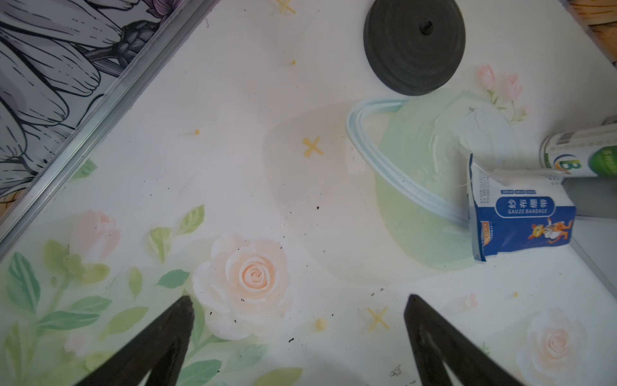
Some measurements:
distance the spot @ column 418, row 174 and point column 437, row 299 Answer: 13.7 cm.
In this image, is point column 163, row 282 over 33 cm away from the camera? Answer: No.
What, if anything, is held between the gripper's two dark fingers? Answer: The gripper's fingers are open and holding nothing.
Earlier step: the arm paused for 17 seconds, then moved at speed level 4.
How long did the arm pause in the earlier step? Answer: 17 seconds
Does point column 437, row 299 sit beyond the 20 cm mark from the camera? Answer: Yes.
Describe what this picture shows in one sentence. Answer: Two dark gripper fingers reach over a pale floral surface with a black disc, a blue and white gauze bandage box, a curved pale strip and part of a green and white container.
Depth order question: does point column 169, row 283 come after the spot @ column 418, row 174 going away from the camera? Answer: No.
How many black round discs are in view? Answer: There is one black round disc.
